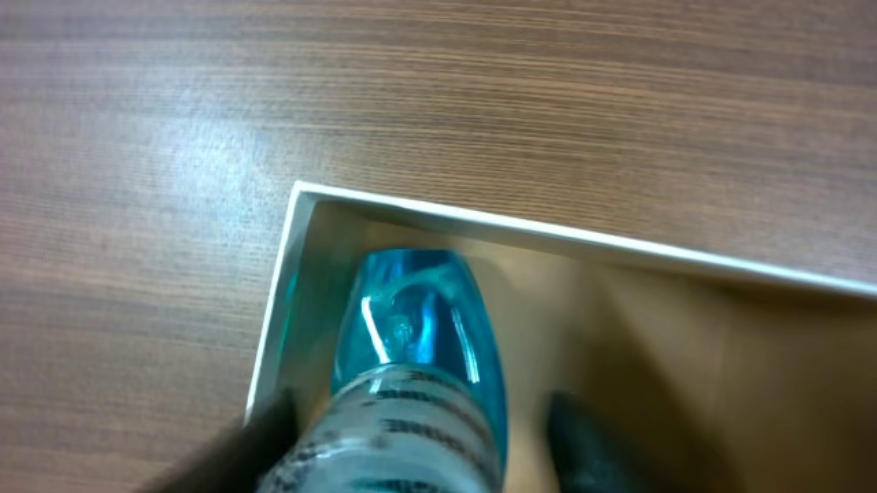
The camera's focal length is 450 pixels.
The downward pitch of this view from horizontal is 86 degrees.
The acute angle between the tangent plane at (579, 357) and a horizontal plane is 0 degrees.
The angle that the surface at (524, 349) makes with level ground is 1 degree.
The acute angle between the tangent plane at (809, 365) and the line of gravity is 6 degrees.
